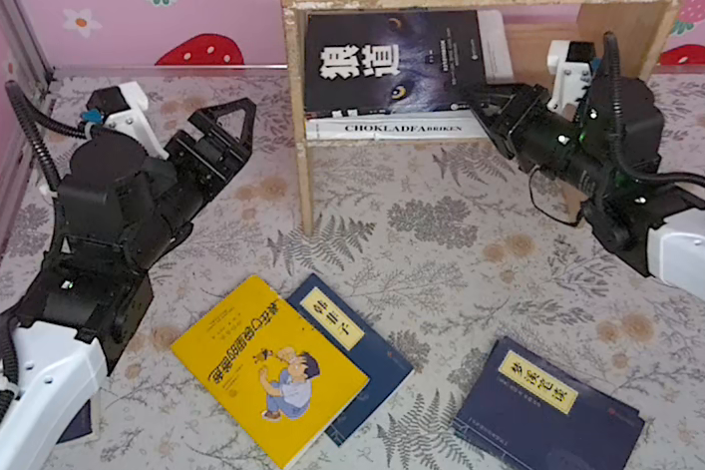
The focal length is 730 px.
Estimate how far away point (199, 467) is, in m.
0.840
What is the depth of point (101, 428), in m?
0.867
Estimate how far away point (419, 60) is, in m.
0.862
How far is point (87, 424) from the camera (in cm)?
84.6
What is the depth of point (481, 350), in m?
0.925
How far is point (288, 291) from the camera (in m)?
0.975
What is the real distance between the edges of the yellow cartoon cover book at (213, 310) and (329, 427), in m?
0.207
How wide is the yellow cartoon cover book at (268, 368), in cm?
14.5
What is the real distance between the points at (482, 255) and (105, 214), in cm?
60.8
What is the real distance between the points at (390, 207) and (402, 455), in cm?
35.4
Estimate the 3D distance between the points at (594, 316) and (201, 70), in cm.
75.0
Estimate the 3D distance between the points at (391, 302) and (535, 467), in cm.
26.5
